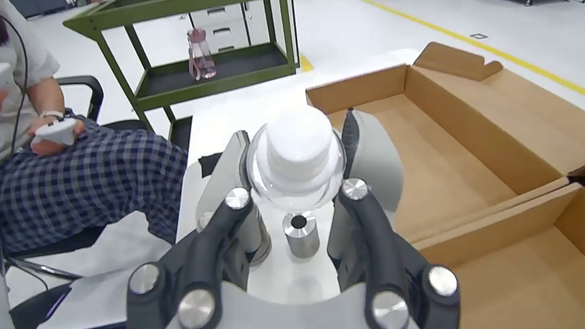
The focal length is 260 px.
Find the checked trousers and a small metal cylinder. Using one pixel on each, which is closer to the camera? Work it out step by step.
Checked trousers: at (74, 175), depth ~ 47.1 cm
Small metal cylinder: at (301, 232), depth ~ 28.2 cm
Comparison: 28.2 < 47.1
Closer to the camera: small metal cylinder
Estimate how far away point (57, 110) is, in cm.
56.2
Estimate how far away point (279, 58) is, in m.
1.239
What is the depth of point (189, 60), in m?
1.164
